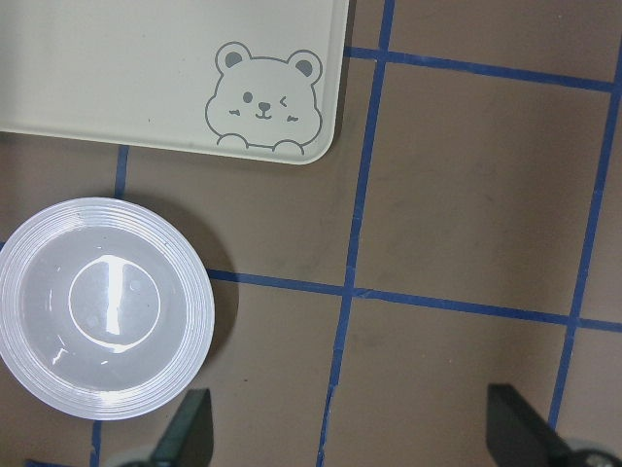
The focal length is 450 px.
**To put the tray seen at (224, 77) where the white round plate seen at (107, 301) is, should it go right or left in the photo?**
left

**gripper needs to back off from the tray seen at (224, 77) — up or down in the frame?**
down

